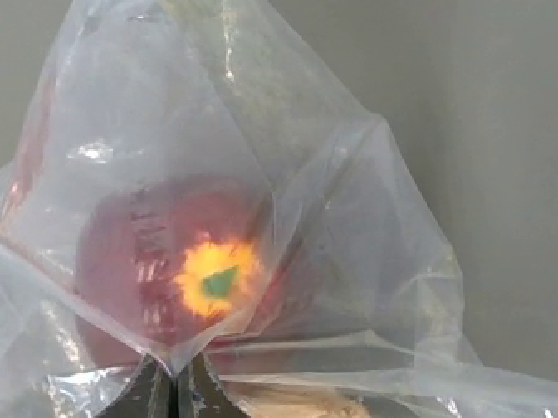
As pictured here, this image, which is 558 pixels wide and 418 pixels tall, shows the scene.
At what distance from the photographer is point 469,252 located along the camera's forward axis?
0.732 feet

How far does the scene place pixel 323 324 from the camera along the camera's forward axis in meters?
0.20

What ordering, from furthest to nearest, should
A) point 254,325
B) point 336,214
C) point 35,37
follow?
point 35,37 → point 336,214 → point 254,325

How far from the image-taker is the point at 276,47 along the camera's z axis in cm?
24.0

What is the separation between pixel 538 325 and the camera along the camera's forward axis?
215 millimetres

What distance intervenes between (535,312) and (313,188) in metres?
0.08

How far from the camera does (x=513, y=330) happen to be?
0.713 feet

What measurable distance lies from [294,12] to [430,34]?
5.0cm

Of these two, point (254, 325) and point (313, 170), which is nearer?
point (254, 325)

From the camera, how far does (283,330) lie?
19.8 cm

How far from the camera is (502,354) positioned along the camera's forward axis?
0.22 m

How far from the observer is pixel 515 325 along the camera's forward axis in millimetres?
217

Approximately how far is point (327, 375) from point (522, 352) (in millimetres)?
64

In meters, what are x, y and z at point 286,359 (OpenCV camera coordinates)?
(0.002, 0.046, 0.198)

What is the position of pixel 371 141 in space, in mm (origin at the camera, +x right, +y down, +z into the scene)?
(30, -22, 228)

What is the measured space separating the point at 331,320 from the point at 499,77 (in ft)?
0.31

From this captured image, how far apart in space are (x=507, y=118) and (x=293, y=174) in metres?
0.07

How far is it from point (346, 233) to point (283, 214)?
23mm

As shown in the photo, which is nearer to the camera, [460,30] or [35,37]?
[460,30]

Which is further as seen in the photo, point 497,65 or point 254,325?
point 497,65

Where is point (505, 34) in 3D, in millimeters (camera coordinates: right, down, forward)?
(71, -55, 224)

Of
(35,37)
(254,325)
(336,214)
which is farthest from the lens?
(35,37)

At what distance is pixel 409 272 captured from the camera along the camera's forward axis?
218 mm
